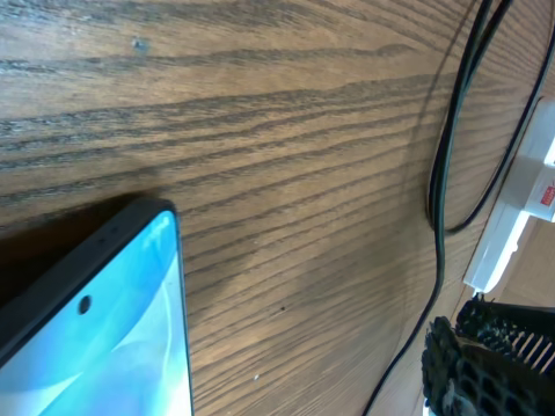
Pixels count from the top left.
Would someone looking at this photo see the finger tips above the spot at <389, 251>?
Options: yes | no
no

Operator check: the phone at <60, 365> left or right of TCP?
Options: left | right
left

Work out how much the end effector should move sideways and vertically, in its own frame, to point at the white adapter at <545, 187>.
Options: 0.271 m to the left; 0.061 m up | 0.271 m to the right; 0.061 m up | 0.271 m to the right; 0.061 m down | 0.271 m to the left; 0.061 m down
0.271 m to the right; 0.061 m down

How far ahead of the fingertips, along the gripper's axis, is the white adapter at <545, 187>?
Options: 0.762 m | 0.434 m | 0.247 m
0.247 m

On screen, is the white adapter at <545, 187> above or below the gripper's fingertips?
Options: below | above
above

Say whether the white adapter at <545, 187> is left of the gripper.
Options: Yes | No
No

